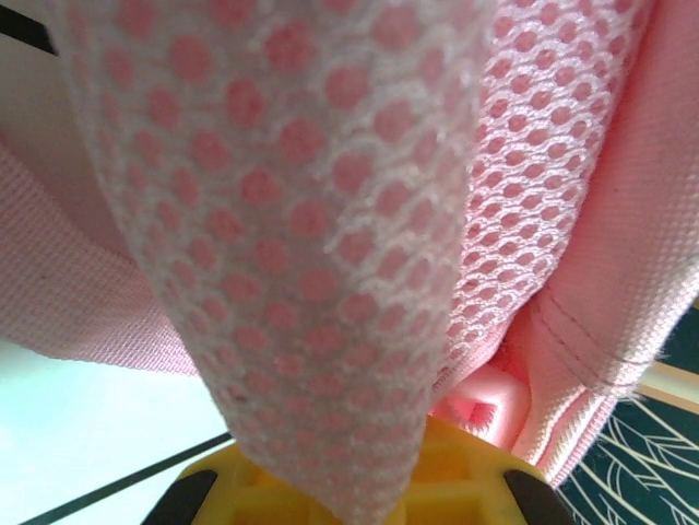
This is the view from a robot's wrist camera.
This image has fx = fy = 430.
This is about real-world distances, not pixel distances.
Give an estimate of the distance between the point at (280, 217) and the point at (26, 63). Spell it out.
six centimetres
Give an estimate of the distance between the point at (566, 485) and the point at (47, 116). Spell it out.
sixty-four centimetres
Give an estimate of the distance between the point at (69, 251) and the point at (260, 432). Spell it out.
five centimetres
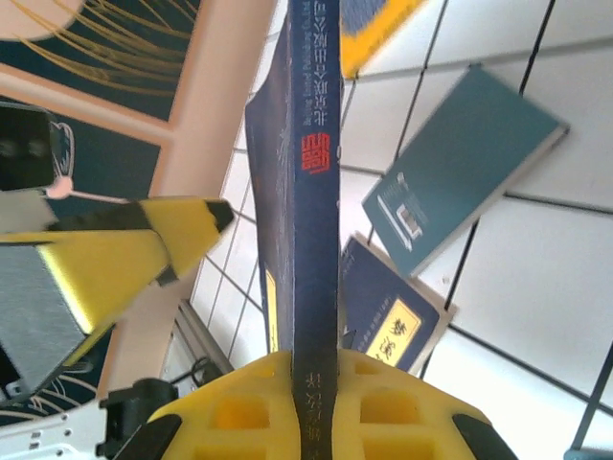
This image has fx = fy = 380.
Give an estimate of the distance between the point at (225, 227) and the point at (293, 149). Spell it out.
nineteen centimetres
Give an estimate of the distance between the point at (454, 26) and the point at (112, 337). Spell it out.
seventy-two centimetres
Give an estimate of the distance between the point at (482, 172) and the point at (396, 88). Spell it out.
fifteen centimetres
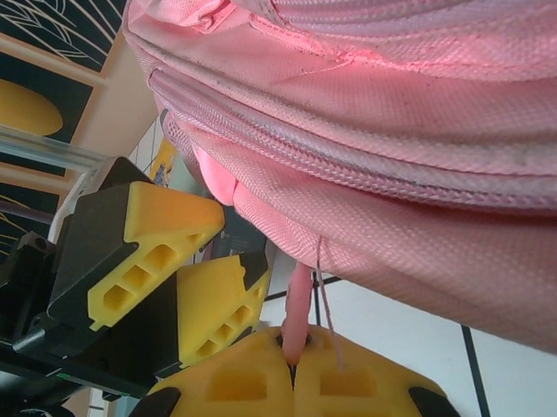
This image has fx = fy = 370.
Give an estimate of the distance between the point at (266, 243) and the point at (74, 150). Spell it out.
seventy-one centimetres
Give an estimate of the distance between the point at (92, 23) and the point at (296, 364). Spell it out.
sixty-three centimetres
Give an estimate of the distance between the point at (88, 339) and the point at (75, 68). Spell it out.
sixty-two centimetres
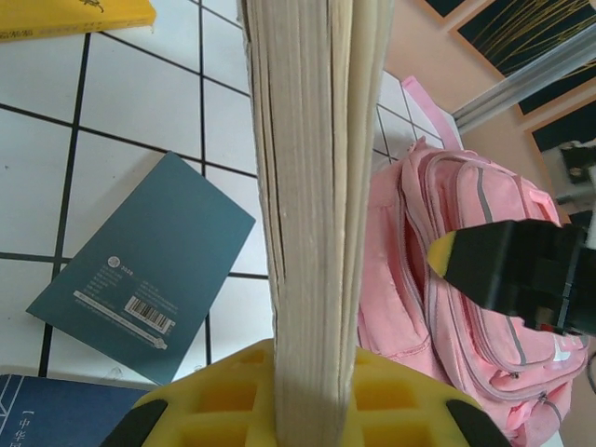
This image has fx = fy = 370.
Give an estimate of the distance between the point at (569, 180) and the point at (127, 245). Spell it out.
thirty centimetres
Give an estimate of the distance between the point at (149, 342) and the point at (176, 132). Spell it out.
eighteen centimetres
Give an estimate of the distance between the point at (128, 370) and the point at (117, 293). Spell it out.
five centimetres
